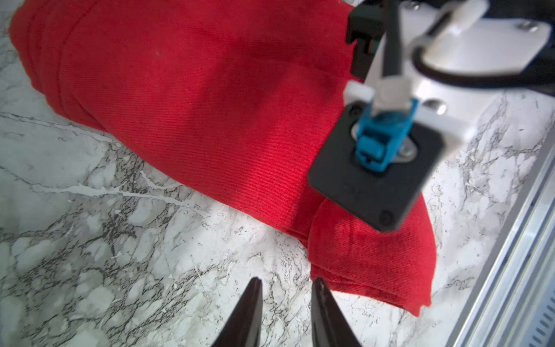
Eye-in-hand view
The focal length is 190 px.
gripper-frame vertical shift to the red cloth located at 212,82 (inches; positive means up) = 3.2
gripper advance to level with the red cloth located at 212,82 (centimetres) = 12.6
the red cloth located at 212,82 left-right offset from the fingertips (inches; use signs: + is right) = -2.5
